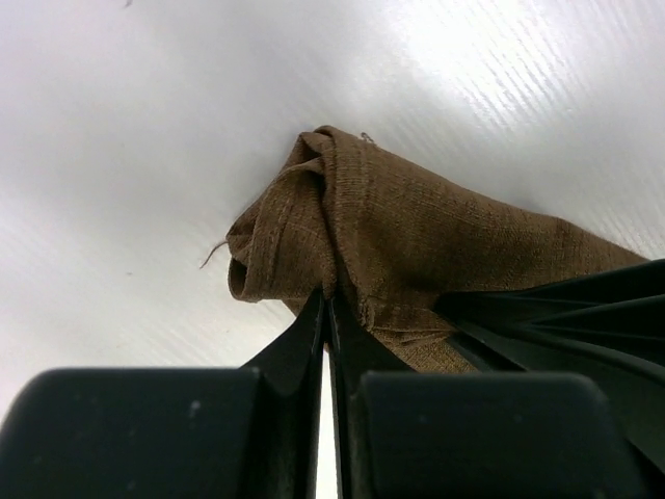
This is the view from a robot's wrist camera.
**Question:** How far should I advance the hand so its fingertips are level with the cloth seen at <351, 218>, in inches? Number only.
**Answer:** 0.6

**Question:** Sideways distance, fingertips to the cloth, in inches? Number only. Count right as positive.
**Answer:** 0.4

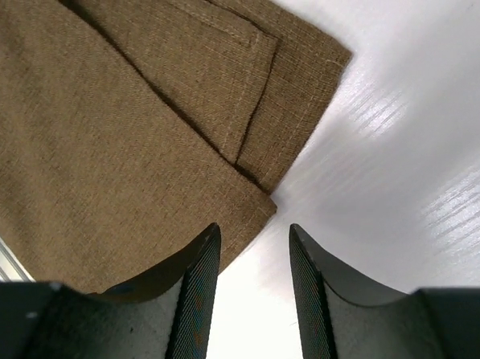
**Question:** How far should I advance the hand so its fingertips are level with the cloth seen at <156, 116>, in inches? Number only.
**Answer:** 2.4

**Question:** Sideways distance, fingertips to the cloth seen at <156, 116>, in inches? Number only. Count right as positive.
**Answer:** -2.1

